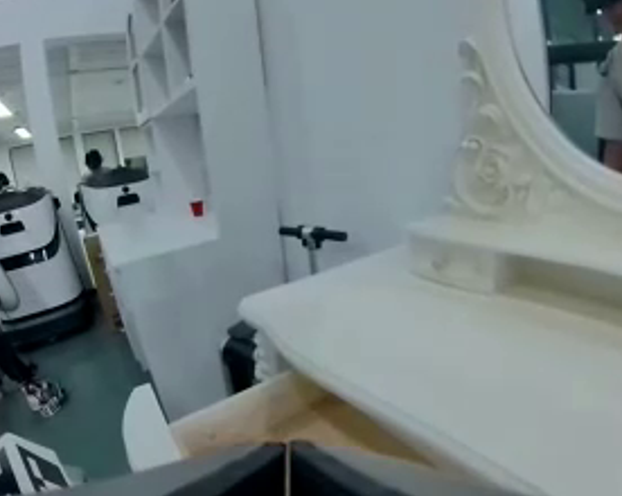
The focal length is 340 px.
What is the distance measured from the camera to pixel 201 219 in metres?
1.451

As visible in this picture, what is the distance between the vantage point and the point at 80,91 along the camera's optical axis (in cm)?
338.3

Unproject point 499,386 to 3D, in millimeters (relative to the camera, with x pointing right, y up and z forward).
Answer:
(198, -141, 314)

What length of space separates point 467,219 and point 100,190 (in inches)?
94.22

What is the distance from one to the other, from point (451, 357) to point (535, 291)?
0.245m

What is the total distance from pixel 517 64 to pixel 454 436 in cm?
56.3

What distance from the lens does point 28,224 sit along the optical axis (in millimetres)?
1841

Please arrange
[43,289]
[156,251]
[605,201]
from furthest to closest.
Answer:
1. [43,289]
2. [156,251]
3. [605,201]

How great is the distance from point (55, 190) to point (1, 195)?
0.709 m

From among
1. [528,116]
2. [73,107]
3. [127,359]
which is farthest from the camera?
[73,107]

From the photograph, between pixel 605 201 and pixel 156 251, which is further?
pixel 156 251

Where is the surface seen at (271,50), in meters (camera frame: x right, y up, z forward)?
(-0.124, 0.656, 1.045)

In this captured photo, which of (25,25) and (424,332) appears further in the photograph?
(25,25)

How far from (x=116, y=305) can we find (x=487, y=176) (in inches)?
86.43

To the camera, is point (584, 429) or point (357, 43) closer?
point (584, 429)

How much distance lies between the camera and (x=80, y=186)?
221.8cm

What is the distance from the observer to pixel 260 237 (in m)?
1.206

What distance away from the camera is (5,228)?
1736 millimetres

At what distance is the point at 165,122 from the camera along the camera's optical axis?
1535 mm

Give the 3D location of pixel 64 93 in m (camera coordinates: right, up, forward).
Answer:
(-2.862, 1.869, 3.272)

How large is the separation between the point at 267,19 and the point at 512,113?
0.892m

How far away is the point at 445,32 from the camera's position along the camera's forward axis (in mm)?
587

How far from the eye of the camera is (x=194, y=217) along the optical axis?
1.535 m
